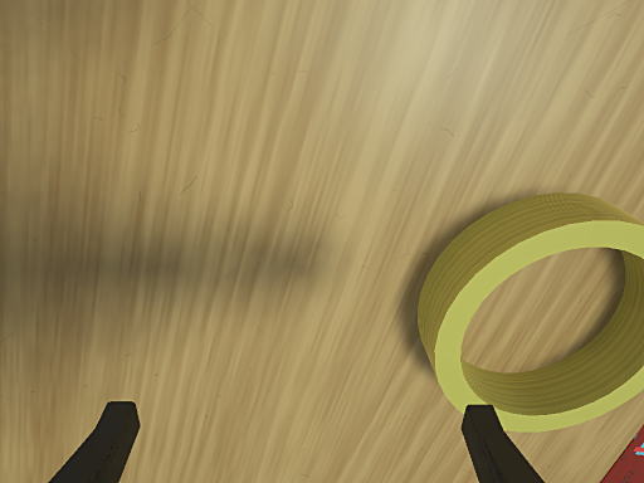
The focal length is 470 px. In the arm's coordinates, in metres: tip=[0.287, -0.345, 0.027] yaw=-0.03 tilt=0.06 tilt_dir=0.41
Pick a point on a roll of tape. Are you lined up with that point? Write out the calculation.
Roll of tape: at (503, 254)
Spot straight below the gripper: (294, 257)
Error right in the image: about 0.066 m
Error up in the image: about 0.014 m
Image right, in the arm's axes = (cos(yaw), sin(yaw)) = (cos(-0.03), sin(-0.03)) = (1.000, -0.030)
Image up, in the arm's axes = (-sin(yaw), cos(yaw)) = (0.030, 1.000)
Move = error right * image right + error up * image up = 0.066 * (1.000, -0.030) + 0.014 * (0.030, 1.000) = (0.066, 0.012) m
Target = tip + move = (0.287, -0.345) + (0.066, 0.012) = (0.353, -0.333) m
Distance to move = sqrt(0.066^2 + 0.012^2) = 0.067 m
Lined up (within 0.02 m)? 0.067 >= 0.02, so no
